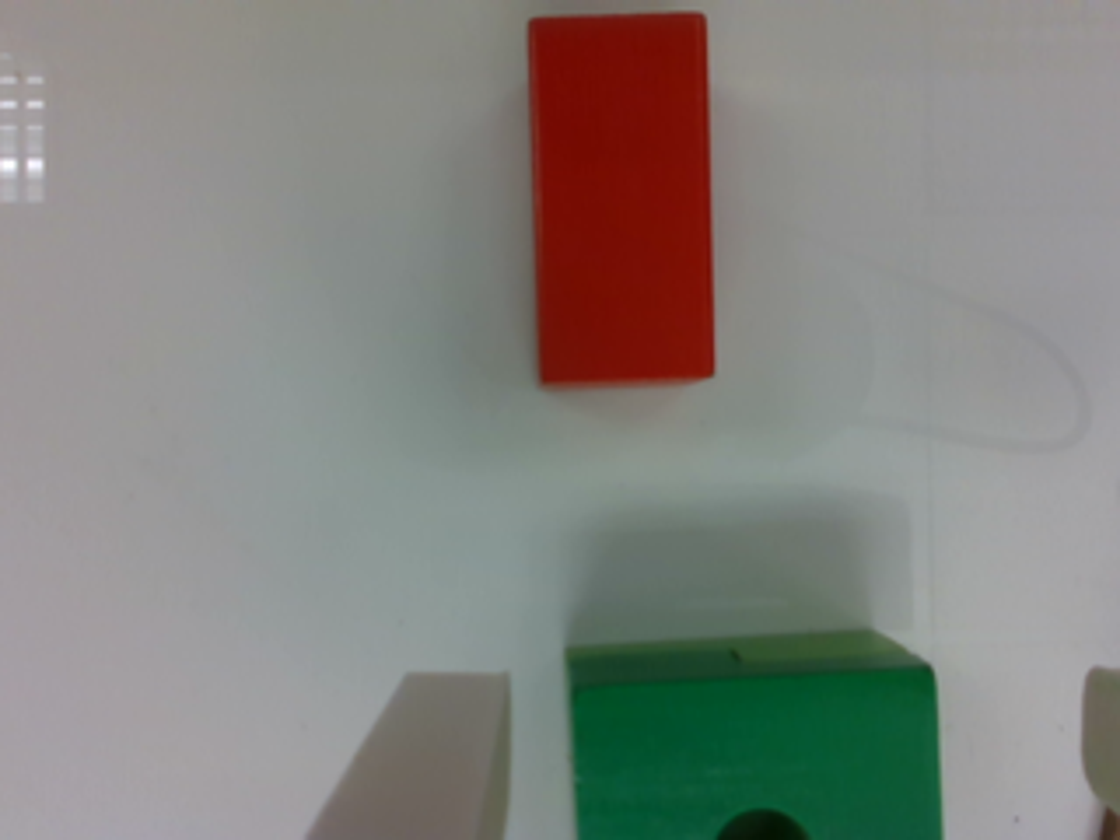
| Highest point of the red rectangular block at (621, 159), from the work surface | 3 cm. |
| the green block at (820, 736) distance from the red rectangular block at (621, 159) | 10 cm. |
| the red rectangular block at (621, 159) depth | 17 cm. |
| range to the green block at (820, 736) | 17 cm. |
